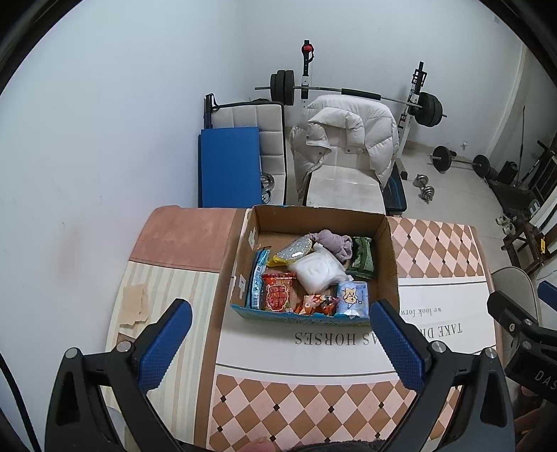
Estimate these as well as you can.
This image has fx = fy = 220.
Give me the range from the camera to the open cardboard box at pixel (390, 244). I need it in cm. around 44.7 centimeters
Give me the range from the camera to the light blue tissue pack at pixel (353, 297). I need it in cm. around 45.1 centimeters
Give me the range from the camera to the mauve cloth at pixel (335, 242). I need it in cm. around 52.2 centimeters
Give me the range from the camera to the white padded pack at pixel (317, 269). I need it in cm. around 47.3 centimeters
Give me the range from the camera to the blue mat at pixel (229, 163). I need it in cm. around 99.7 centimeters
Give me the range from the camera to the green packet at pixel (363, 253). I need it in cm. around 48.9 centimeters
